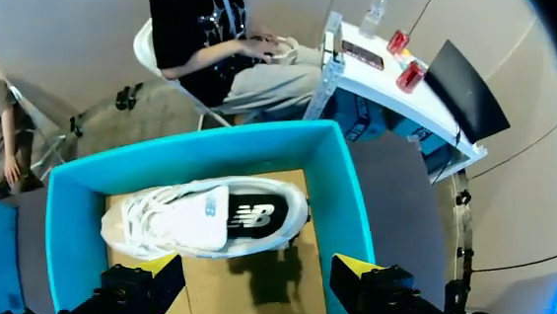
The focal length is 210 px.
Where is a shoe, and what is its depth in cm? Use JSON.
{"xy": [225, 217], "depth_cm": 20.1}
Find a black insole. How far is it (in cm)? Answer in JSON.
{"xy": [255, 214], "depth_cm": 26.8}
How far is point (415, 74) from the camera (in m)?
0.434
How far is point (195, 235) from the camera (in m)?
0.196
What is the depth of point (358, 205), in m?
0.187
